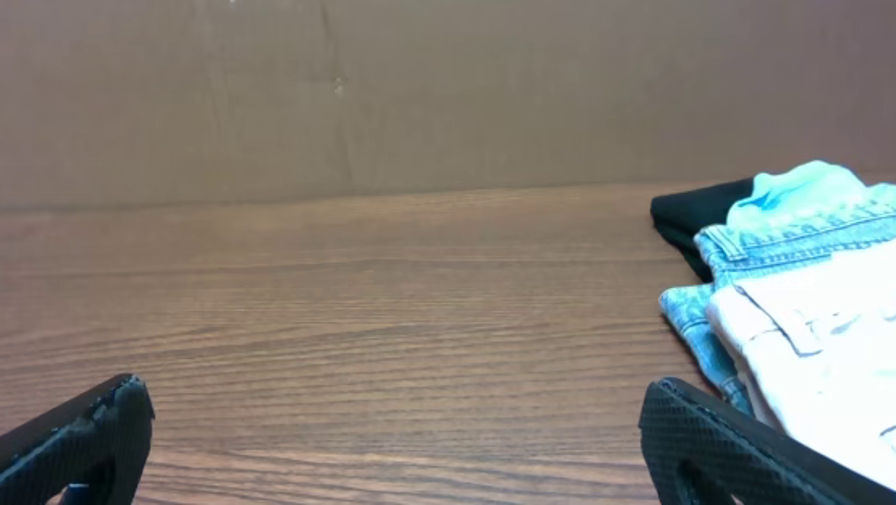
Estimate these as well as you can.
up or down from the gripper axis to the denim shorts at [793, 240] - down
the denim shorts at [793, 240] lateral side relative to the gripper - right
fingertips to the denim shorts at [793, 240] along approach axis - 25 centimetres
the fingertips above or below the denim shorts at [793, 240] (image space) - below
